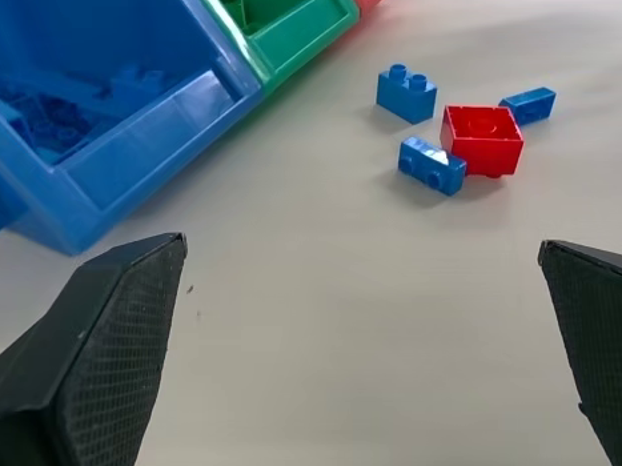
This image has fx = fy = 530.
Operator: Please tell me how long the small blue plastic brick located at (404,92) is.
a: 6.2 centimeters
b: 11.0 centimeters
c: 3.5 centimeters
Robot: c: 3.5 centimeters
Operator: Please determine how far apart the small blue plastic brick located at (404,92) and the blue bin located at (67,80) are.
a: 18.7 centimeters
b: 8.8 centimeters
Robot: a: 18.7 centimeters
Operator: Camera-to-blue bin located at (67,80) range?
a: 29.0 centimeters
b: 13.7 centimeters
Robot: a: 29.0 centimeters
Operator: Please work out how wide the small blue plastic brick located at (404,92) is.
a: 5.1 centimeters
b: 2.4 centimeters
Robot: b: 2.4 centimeters
